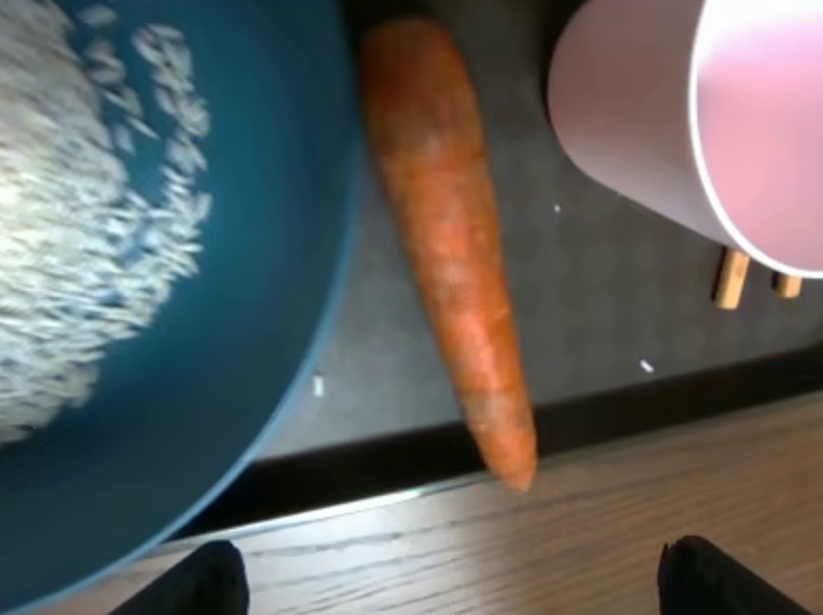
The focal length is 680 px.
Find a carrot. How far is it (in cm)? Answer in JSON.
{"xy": [424, 122], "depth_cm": 16.3}
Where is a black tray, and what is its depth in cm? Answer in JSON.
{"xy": [620, 319], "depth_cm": 22.6}
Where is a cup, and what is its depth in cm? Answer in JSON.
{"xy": [777, 84], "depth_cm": 17.5}
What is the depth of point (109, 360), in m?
0.180
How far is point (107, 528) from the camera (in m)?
0.159
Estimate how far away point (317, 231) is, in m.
0.152
